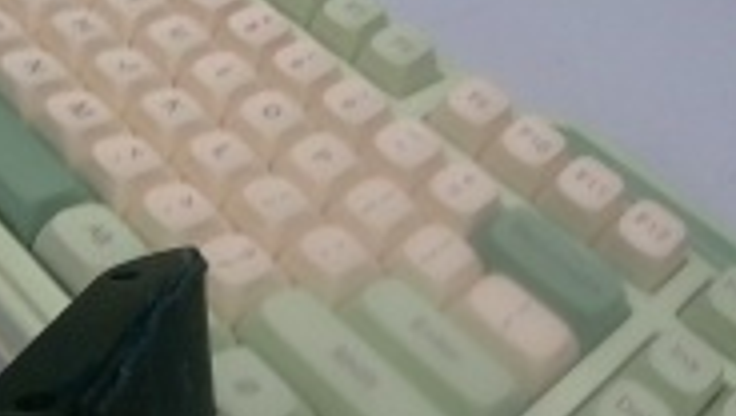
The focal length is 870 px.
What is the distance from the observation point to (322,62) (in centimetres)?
23.4

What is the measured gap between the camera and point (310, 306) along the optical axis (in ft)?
0.580

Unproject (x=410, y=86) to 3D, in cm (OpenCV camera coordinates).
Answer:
(1.2, -3.3, 24.2)

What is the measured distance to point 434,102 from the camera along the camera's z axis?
0.794ft

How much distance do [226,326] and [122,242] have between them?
2.9 cm

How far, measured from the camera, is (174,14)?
9.62 inches

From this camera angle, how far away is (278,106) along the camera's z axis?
0.725 feet

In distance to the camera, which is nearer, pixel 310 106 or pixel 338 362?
pixel 338 362

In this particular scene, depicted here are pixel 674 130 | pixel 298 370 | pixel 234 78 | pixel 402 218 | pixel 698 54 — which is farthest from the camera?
pixel 698 54

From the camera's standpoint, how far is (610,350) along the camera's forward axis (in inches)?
7.45

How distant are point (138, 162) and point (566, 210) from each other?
101 mm

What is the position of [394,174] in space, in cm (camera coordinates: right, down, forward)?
(0.7, -0.8, 21.3)

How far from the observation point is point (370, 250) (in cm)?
19.7

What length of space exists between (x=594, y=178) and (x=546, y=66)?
12.6 cm

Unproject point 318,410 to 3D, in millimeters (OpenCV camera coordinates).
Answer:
(-9, 39, 165)

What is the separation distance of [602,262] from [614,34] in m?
0.181

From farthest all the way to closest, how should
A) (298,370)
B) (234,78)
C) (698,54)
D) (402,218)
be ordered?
(698,54) → (234,78) → (402,218) → (298,370)

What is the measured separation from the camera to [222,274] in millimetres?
178

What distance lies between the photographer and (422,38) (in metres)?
0.247

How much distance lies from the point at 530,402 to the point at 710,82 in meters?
0.225

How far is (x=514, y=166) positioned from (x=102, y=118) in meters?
0.099

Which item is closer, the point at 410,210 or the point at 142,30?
the point at 410,210

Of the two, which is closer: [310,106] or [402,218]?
[402,218]
